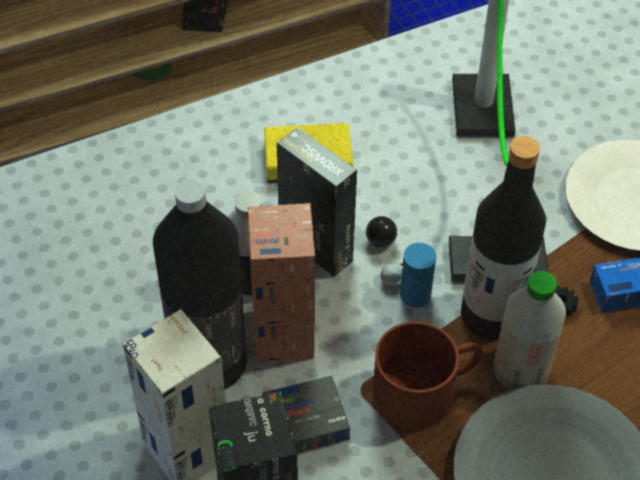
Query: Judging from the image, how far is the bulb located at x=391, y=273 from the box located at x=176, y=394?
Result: 0.4 m
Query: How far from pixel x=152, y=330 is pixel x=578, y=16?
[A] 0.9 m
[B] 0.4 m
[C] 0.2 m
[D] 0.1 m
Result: A
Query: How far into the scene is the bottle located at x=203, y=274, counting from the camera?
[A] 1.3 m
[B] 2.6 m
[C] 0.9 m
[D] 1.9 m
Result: A
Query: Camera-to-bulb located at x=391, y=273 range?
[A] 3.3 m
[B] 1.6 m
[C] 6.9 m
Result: B
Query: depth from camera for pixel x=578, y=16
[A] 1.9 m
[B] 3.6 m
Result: A
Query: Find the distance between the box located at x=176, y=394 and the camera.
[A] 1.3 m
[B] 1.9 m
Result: A
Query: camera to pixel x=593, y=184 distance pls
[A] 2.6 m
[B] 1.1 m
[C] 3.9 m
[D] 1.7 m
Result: D
